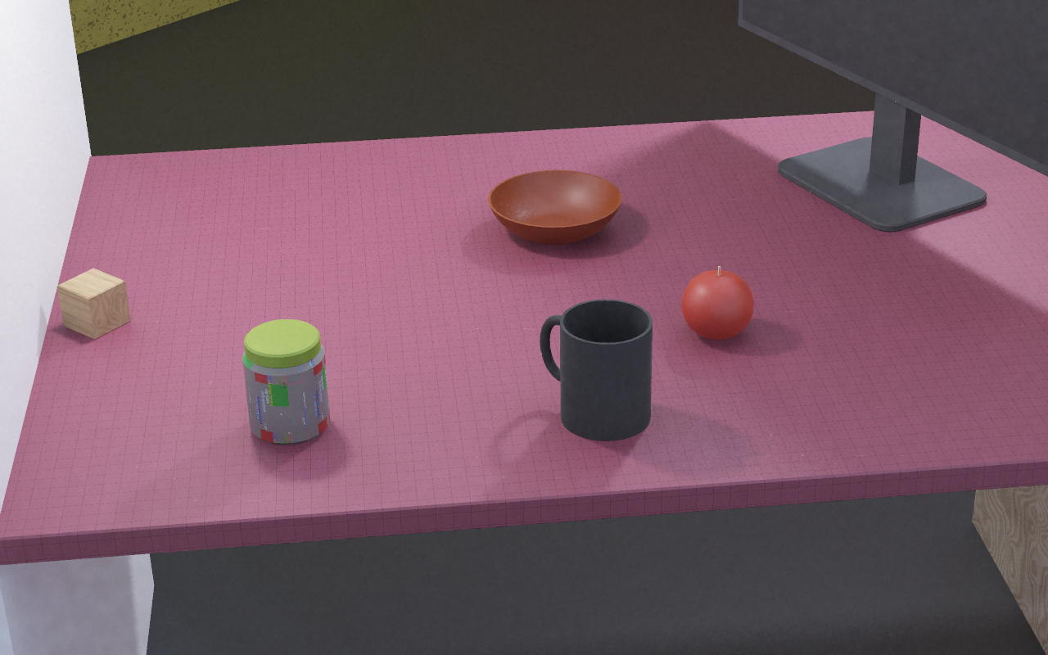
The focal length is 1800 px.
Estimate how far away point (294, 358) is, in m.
1.672
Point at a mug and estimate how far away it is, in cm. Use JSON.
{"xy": [603, 371], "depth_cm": 167.8}
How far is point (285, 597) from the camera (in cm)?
264.2
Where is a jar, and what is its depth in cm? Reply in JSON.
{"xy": [286, 381], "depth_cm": 167.8}
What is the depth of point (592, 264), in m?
2.035
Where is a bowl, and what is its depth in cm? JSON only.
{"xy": [554, 205], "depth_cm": 214.8}
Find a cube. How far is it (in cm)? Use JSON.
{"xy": [93, 303], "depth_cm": 188.5}
